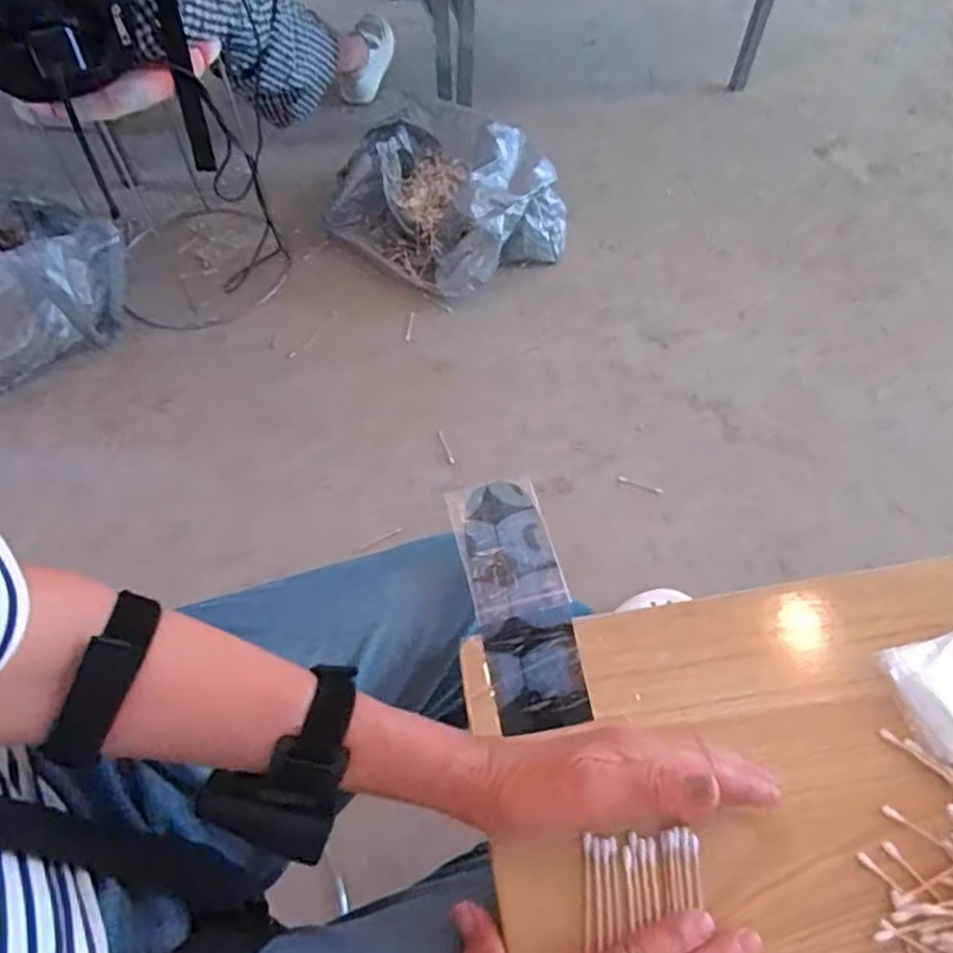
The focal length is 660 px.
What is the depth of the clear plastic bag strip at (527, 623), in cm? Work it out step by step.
Endpoints: (500, 480), (558, 728)
Actual size ≈ 17.7 cm
Apparent size = √((558 - 500)² + (728 - 480)²) = 255 px
Depth = focal length · actual size / apparent size = 660 · 17.7 / 255 = 45.8 cm
